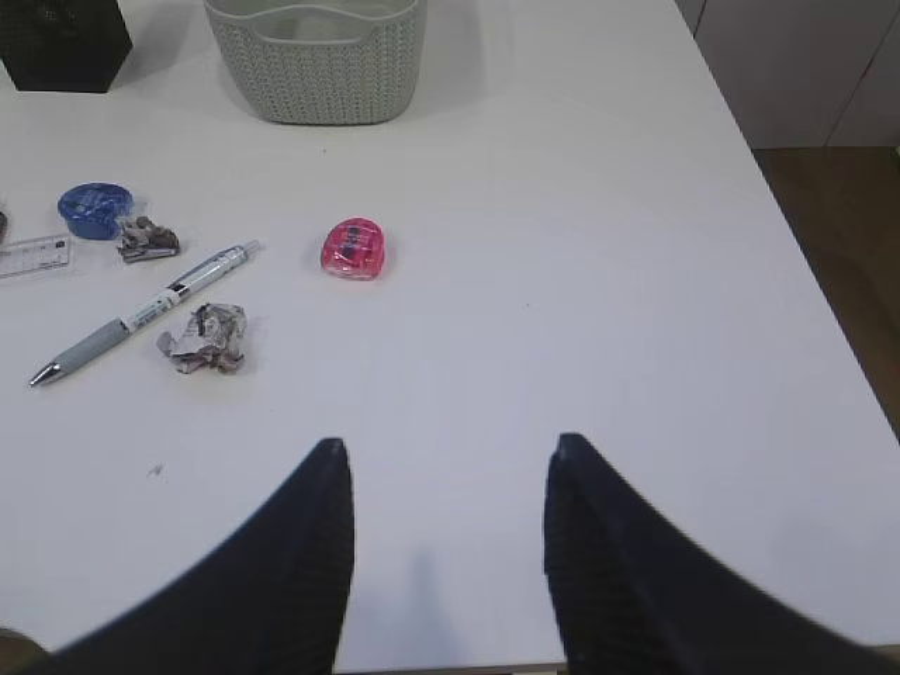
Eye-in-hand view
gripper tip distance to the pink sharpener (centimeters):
32.1
